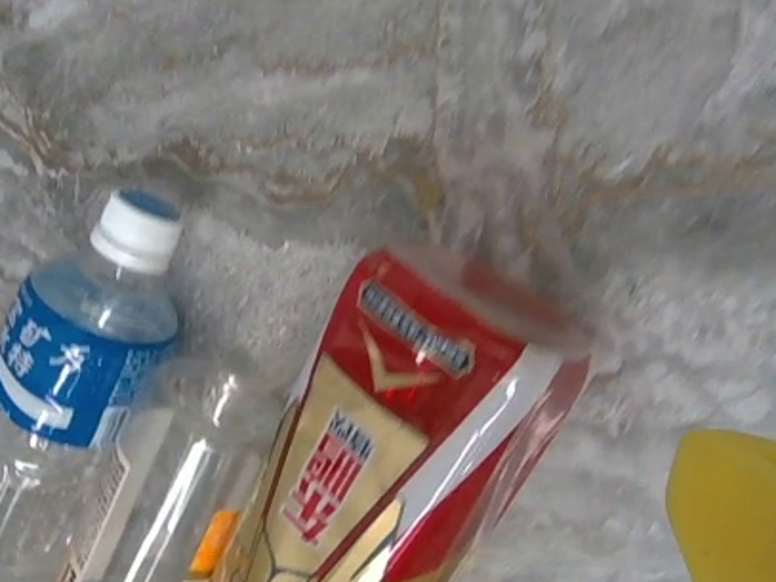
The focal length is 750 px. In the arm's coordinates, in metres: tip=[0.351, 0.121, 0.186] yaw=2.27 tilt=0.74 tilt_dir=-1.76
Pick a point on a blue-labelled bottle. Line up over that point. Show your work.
Blue-labelled bottle: at (92, 323)
Going straight down, the gripper lands at: (513, 374)
Error right in the picture: about -0.148 m
Error up in the picture: about 0.008 m
Picture right, in the arm's axes = (cos(yaw), sin(yaw)) = (cos(2.27), sin(2.27)) = (-0.644, 0.765)
Picture up, in the arm's axes = (-sin(yaw), cos(yaw)) = (-0.765, -0.644)
Move = error right * picture right + error up * picture up = -0.148 * (-0.644, 0.765) + 0.008 * (-0.765, -0.644) = (0.089, -0.118) m
New position = tip + move = (0.351, 0.121) + (0.089, -0.118) = (0.440, 0.003) m
Length of the move = sqrt(0.089^2 + (-0.118)^2) = 0.148 m
Lined up to begin with (within 0.02 m)? 0.148 >= 0.02, so no
